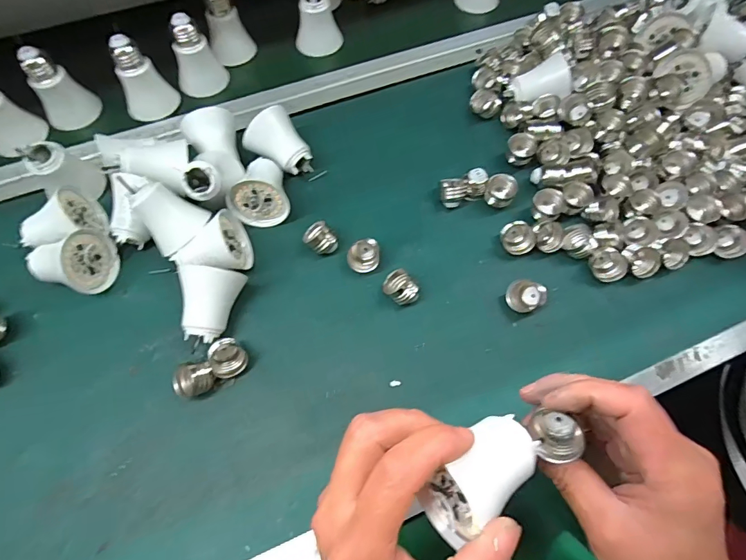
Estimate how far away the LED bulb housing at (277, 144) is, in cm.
40.0
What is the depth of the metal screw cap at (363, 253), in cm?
36.5
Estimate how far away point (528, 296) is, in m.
0.338
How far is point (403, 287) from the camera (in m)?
0.341
